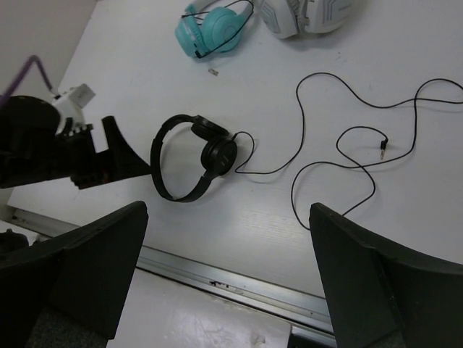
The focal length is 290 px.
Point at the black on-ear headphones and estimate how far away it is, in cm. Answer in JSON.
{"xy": [219, 152], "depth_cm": 46.9}
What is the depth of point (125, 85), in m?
0.721
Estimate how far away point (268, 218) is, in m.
0.462
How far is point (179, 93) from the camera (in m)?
0.633
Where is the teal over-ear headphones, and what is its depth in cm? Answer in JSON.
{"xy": [218, 34], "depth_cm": 56.4}
